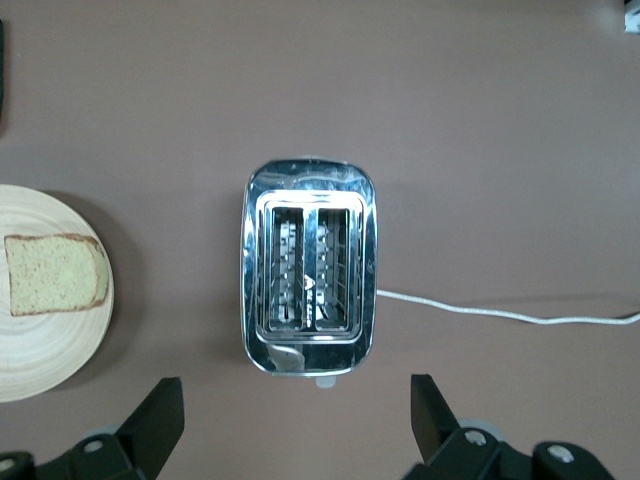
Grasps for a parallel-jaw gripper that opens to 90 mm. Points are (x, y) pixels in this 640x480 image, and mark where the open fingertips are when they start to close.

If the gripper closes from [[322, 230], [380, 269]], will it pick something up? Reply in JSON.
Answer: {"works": false, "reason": "finger_hits_object"}

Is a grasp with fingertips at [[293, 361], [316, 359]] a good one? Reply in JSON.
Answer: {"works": false, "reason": "too_narrow"}

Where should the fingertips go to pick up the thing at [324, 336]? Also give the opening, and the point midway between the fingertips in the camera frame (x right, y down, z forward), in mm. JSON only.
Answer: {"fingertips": [[296, 260], [320, 261]], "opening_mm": 28, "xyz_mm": [-16, 23, 465]}

